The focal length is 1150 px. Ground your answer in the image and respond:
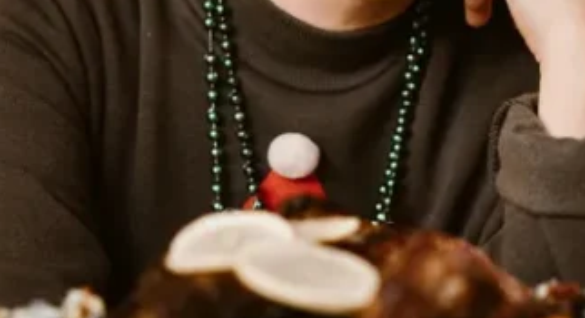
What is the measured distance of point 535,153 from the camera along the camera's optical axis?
0.72m

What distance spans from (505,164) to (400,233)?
0.26 meters

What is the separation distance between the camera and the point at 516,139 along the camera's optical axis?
73 cm

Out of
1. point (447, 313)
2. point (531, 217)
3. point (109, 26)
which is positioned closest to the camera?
point (447, 313)

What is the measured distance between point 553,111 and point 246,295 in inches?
15.0

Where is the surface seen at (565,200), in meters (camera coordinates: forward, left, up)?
(0.71, -0.17, -0.03)

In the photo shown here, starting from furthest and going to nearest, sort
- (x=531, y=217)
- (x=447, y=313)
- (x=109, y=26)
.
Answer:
1. (x=109, y=26)
2. (x=531, y=217)
3. (x=447, y=313)

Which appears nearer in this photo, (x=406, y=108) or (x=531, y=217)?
(x=531, y=217)

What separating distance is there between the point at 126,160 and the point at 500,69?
312mm

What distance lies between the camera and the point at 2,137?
30.2 inches

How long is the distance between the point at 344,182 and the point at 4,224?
274mm

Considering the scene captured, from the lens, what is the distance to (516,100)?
80 cm

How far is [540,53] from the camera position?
2.62ft

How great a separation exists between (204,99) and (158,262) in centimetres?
40

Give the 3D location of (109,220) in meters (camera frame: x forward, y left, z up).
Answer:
(0.87, 0.14, -0.05)

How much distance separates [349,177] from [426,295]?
446 mm

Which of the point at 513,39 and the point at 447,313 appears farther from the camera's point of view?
the point at 513,39

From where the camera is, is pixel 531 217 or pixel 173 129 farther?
pixel 173 129

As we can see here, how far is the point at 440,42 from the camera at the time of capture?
36.3 inches

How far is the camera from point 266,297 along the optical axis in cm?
44

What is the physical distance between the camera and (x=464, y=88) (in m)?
0.93

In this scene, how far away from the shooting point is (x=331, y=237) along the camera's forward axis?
0.50 meters

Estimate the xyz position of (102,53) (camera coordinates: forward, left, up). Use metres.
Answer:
(0.86, 0.14, 0.08)
